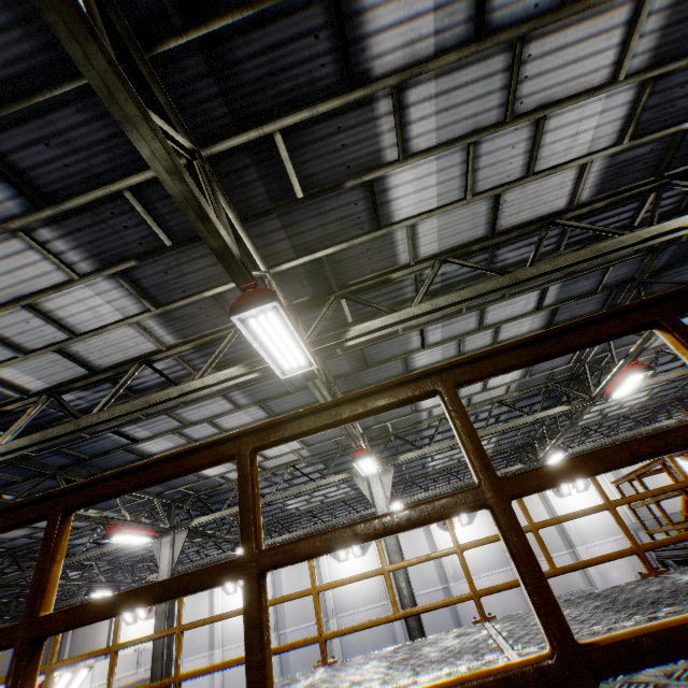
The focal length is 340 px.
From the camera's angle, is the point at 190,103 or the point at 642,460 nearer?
the point at 642,460

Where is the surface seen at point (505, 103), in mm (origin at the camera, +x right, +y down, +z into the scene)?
(2026, -3009, 4309)

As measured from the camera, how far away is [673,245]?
24.4 feet

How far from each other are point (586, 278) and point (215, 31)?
8.12 m

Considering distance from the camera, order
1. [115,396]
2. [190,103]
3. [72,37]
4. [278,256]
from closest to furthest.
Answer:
[72,37] < [190,103] < [278,256] < [115,396]

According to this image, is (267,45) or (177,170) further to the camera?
(267,45)

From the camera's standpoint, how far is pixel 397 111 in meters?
4.03

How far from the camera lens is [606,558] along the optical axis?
411 cm

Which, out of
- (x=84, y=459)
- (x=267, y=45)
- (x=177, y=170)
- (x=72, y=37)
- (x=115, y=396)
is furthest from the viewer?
(x=84, y=459)

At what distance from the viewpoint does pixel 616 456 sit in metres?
1.27

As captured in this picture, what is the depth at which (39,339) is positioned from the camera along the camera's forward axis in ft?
18.3

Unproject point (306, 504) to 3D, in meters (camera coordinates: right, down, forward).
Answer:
(-1.94, 8.42, 18.03)

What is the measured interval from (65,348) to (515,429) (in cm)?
1656

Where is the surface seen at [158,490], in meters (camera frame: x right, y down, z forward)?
(-6.44, 5.10, 11.95)

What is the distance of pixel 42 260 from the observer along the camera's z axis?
4.56 meters

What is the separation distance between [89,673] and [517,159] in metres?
29.3

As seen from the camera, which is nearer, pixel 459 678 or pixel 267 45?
pixel 459 678

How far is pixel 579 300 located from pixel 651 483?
72.0ft

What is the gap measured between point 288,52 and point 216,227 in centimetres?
188

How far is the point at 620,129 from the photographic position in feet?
16.2

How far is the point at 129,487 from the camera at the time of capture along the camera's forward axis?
5.51ft

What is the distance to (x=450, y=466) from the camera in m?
18.3

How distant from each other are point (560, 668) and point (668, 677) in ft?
3.30
